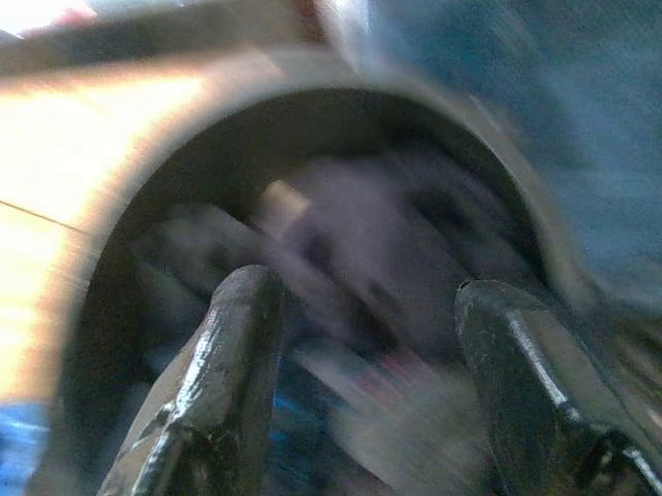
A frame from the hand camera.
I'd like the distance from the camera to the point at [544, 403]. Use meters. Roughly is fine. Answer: 0.06 m
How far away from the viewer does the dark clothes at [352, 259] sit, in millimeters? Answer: 200 mm
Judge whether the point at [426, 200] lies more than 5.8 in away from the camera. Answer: yep
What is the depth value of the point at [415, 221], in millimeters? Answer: 199 mm
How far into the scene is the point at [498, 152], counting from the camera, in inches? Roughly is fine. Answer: 8 in
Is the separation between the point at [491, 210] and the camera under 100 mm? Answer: nope
